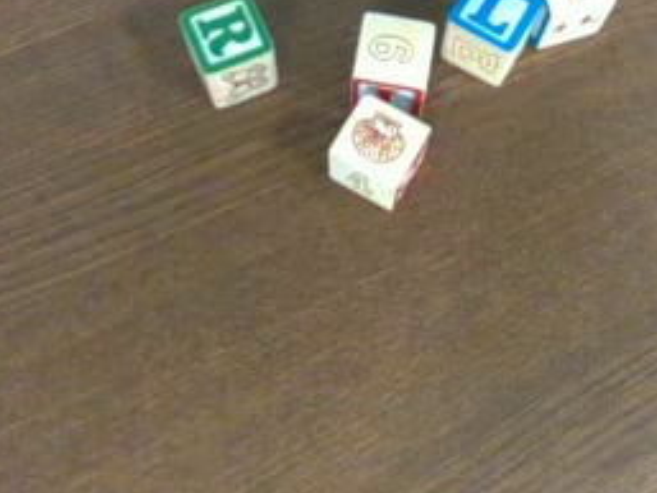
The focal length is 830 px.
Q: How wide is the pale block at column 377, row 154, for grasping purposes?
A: Approx. 1.3 inches
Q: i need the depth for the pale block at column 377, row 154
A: Approx. 12.7 inches
